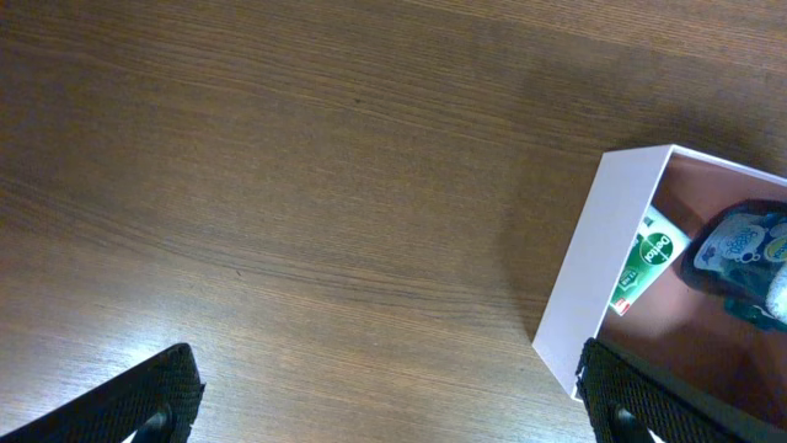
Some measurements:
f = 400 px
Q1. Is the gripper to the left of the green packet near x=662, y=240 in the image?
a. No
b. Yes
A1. b

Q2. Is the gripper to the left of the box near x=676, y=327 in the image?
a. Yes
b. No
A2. a

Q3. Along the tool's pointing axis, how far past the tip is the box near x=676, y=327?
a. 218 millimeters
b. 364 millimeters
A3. a

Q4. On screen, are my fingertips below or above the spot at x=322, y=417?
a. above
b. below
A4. a

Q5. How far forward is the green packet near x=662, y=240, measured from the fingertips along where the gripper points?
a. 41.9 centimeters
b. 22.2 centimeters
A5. b

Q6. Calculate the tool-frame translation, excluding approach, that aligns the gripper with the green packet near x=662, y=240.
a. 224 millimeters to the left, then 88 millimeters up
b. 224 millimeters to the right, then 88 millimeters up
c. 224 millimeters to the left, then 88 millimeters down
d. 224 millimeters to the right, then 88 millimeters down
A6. d

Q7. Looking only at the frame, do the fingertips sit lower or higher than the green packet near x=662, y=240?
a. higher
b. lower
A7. b

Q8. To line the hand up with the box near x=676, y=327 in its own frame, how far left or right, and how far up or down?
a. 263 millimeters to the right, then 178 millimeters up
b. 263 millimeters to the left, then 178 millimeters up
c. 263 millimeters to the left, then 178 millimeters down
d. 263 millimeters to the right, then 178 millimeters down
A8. d

